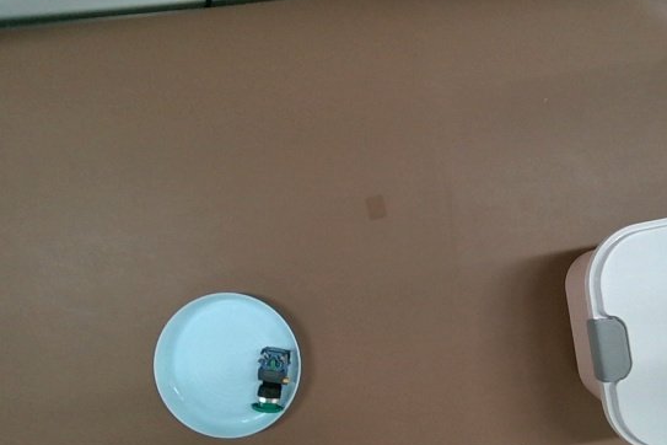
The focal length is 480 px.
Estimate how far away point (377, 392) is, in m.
0.625
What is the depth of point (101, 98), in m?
0.607
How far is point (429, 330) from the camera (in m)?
0.625
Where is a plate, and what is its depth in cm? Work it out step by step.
Pixel: (209, 348)
Endpoints: (154, 365), (300, 365)
Size in pixels = 300 − 154 = 146 px
Real size ≈ 18.4 cm
Depth = focal length × real size / size in pixels = 480 × 18.4 / 146 = 60.5 cm
